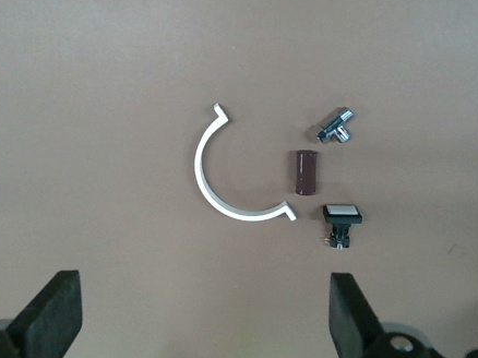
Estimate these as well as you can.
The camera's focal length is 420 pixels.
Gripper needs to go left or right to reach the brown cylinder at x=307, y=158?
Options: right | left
right
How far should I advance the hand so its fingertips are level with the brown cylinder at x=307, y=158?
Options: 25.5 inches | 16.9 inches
16.9 inches
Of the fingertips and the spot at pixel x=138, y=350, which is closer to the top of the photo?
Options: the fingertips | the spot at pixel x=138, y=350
the fingertips
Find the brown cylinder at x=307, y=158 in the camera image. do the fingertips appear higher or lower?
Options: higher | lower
lower
